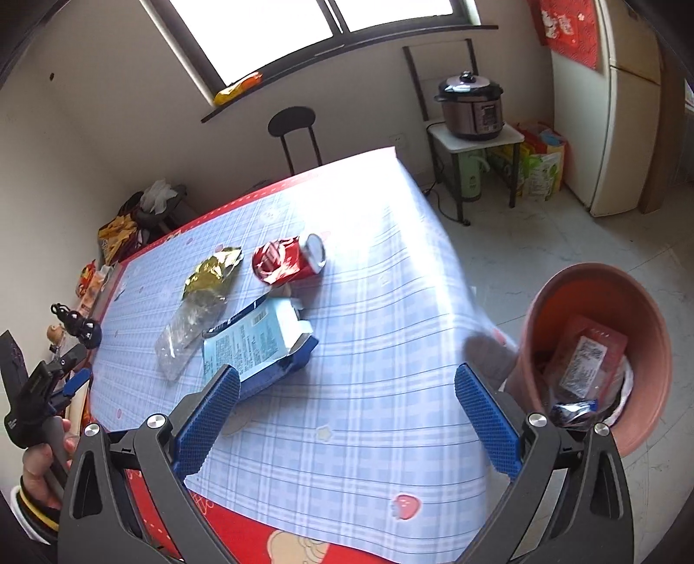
What's the distance to the point at column 335, row 327 from the camera position?
The point at column 335, row 327 sits about 31.6 centimetres away.
What's the distance to the point at column 450, row 368 from the camera position?
The point at column 450, row 368 sits about 20.2 centimetres away.
What's the distance to the point at column 504, row 450 from the camera position?
The point at column 504, row 450 sits about 6.2 centimetres away.
What's the distance to the point at column 398, row 512 from the camera position?
The point at column 398, row 512 sits about 15.9 centimetres away.
